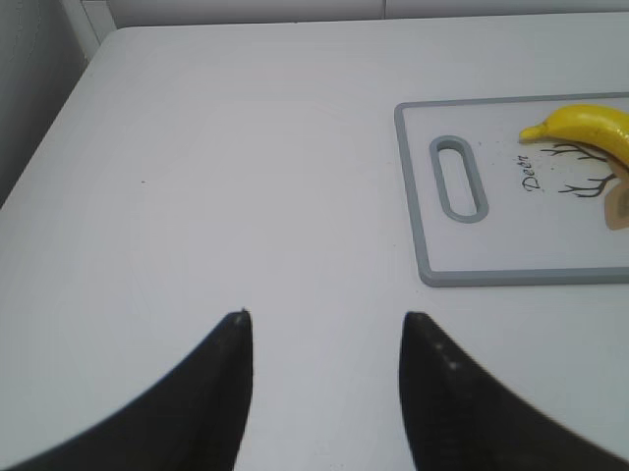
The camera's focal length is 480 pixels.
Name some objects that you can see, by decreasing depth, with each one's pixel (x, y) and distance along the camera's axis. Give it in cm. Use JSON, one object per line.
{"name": "yellow banana", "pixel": [604, 128], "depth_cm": 43.8}
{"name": "gray cutting board", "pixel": [486, 207], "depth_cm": 41.9}

